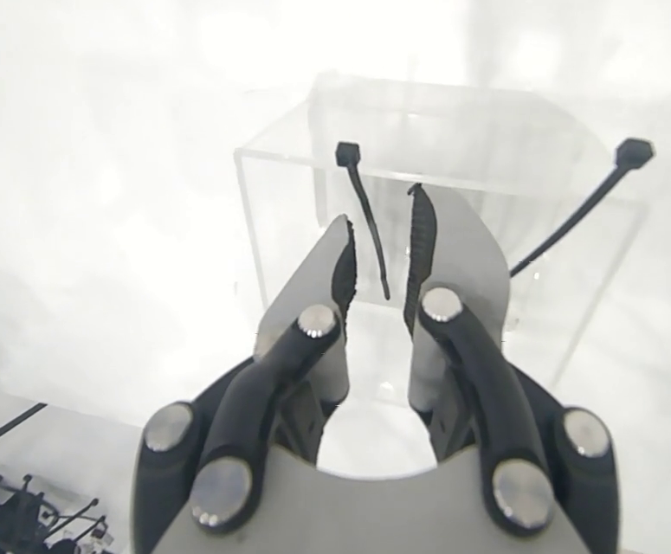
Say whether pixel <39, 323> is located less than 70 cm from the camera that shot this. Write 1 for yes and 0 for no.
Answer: 1
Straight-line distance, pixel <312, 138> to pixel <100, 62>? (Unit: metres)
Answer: 0.075 m
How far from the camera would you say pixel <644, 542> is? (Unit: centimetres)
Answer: 23.2 cm
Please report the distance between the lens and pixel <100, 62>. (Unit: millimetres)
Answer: 137 mm
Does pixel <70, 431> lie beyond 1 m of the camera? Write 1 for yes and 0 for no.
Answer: 1
